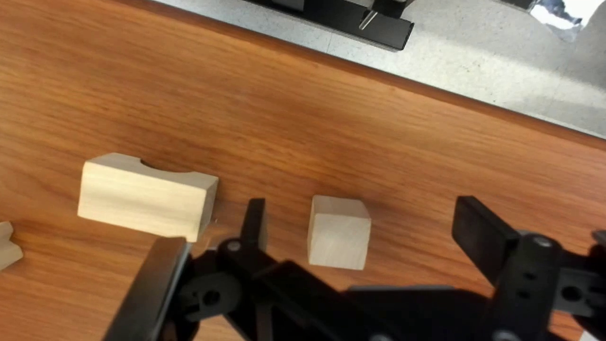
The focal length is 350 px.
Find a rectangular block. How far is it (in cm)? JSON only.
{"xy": [139, 198], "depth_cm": 18.2}
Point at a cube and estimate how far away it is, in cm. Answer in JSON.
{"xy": [338, 239], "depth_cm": 18.1}
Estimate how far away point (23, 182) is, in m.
0.205
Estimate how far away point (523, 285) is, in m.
0.088
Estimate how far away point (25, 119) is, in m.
0.196
